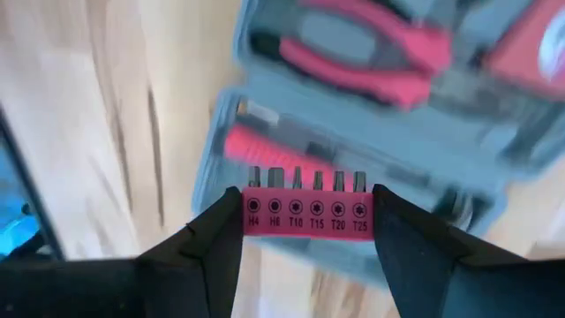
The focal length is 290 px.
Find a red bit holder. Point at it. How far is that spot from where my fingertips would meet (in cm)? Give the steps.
Where the fingertips would meet: pixel (309, 208), depth ≈ 10.9 cm
Red bit holder: pixel (307, 212), depth ≈ 10.6 cm
Forward = object depth − fingertip depth = 10.6 − 10.9 = -0.3 cm
Right of the fingertips ≈ -0.1 cm
Down from the fingertips ≈ 0.1 cm
Distance = √(forward² + right² + down²) = √((-0.3)² + (-0.1)² + 0.1²) = 0.3 cm
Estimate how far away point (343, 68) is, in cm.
18.1
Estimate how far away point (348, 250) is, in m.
0.256
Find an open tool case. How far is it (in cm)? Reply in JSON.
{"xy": [354, 132], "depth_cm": 20.1}
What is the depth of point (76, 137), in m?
0.249
